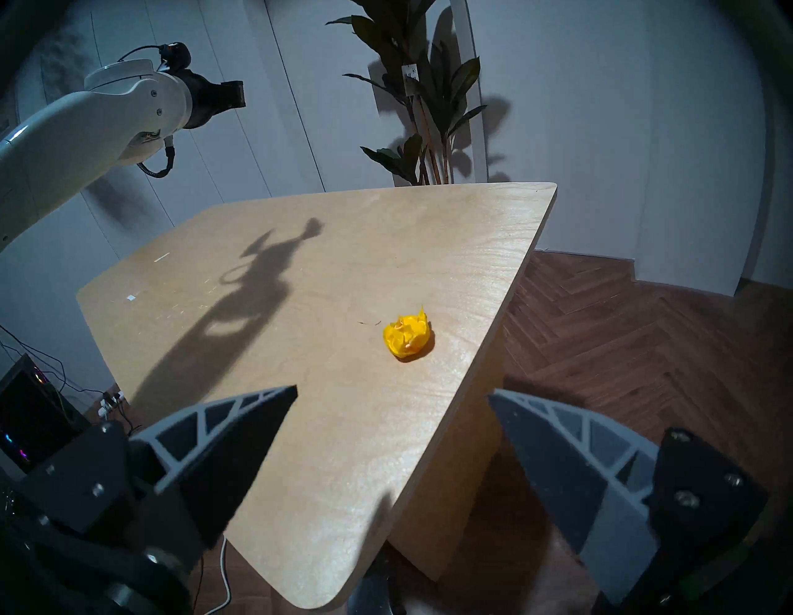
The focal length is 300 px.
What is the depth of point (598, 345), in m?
1.078
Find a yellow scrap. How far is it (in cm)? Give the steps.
Pixel: (406, 335)
Edge pixels: (385, 344), (430, 325)
Apparent size = √((430 - 385)² + (344 - 325)²) = 49 px
Physical size ≈ 3.9 cm
Distance from the camera = focal length × physical size / apparent size = 300 × 3.9 / 49 = 23.9 cm
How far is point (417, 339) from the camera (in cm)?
23.2
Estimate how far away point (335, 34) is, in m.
1.513
